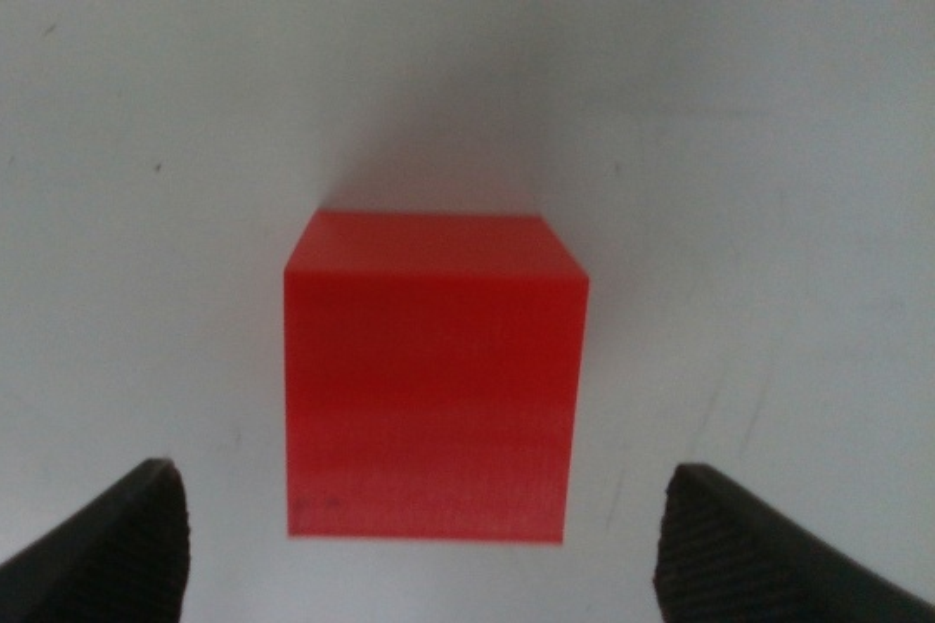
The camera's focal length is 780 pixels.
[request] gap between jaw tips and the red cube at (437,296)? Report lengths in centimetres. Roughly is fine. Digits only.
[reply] 4
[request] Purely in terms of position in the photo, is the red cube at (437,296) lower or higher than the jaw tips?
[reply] higher
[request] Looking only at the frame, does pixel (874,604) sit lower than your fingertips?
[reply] yes
